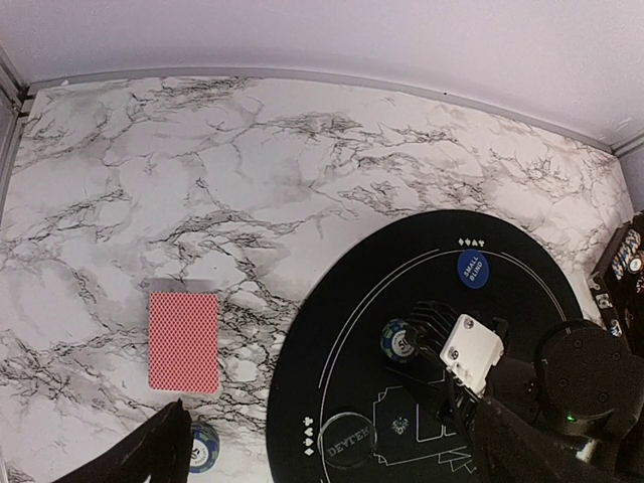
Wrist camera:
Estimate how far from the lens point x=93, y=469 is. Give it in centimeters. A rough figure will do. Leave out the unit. 5
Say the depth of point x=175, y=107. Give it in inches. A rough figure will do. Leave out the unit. 14
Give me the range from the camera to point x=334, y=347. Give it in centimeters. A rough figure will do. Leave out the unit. 32
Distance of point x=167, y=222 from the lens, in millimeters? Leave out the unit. 314
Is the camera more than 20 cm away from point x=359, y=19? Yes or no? Yes
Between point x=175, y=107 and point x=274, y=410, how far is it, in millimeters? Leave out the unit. 345
